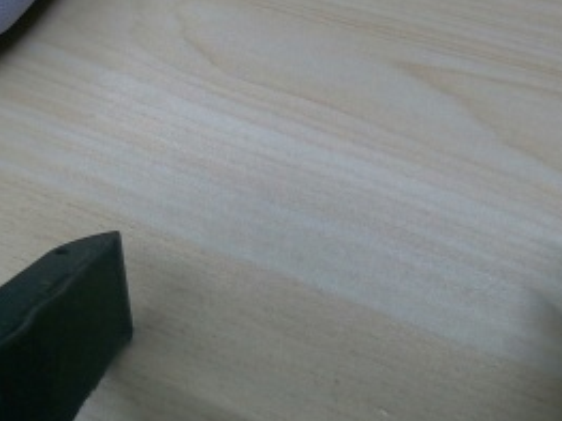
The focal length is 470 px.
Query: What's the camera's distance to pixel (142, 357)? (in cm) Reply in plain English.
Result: Pixel (142, 357) has a depth from the camera of 9.7 cm.
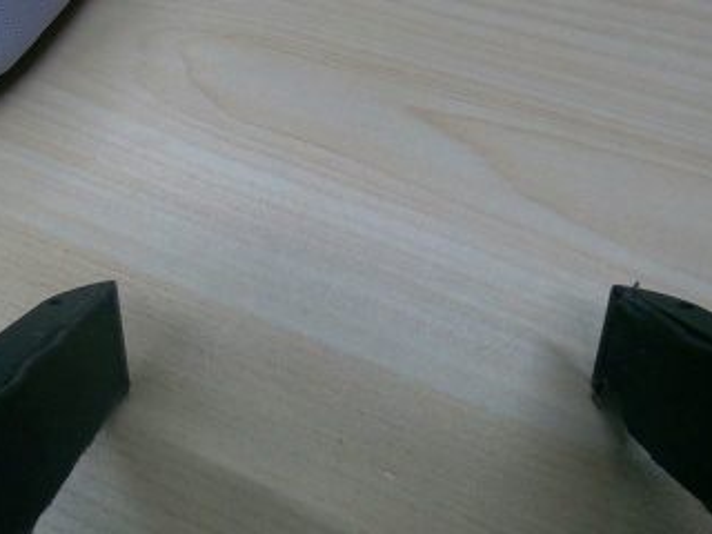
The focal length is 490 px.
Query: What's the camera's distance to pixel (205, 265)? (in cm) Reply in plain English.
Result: Pixel (205, 265) has a depth from the camera of 10.7 cm.
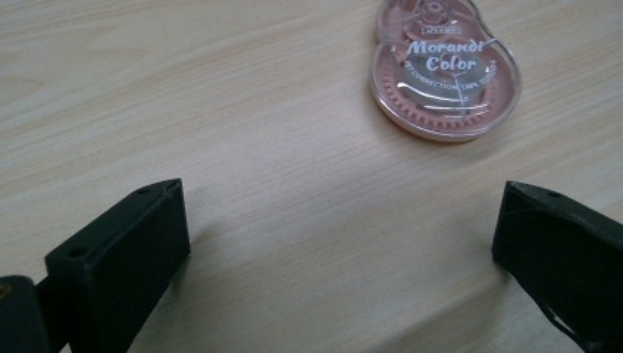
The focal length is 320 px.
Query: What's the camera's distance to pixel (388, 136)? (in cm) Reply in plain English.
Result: Pixel (388, 136) has a depth from the camera of 11.6 cm.
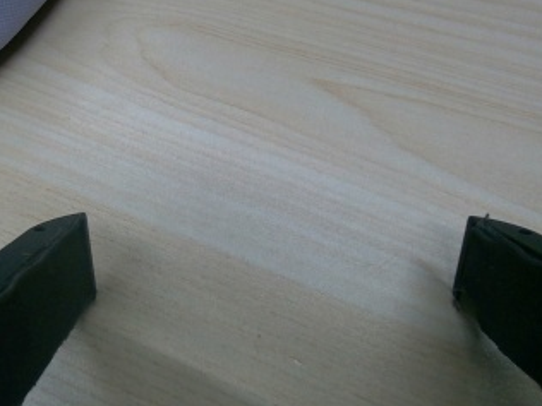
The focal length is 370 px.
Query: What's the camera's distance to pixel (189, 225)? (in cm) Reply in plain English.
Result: Pixel (189, 225) has a depth from the camera of 10.4 cm.
